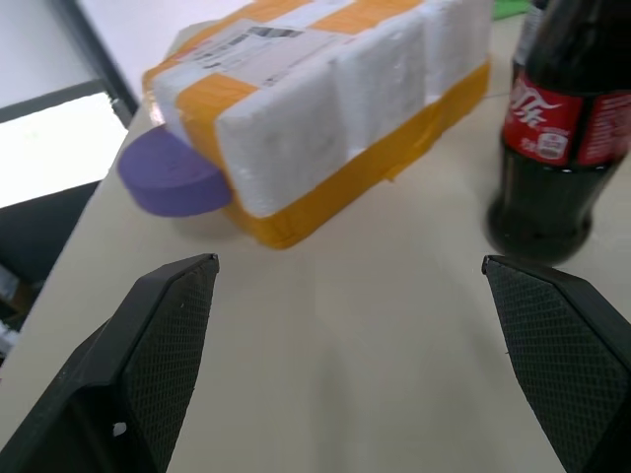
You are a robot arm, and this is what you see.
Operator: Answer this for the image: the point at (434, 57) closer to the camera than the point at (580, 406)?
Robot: no
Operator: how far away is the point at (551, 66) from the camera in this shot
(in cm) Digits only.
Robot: 14.8
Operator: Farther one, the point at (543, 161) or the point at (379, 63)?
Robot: point at (379, 63)
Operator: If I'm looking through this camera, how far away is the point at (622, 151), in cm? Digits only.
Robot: 15.9
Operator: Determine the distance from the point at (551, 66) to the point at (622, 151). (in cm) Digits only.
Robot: 4.9
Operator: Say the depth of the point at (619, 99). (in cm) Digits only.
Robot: 14.2
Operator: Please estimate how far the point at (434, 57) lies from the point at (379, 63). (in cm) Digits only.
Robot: 5.1
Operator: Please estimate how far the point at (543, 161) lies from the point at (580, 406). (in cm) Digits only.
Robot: 13.4
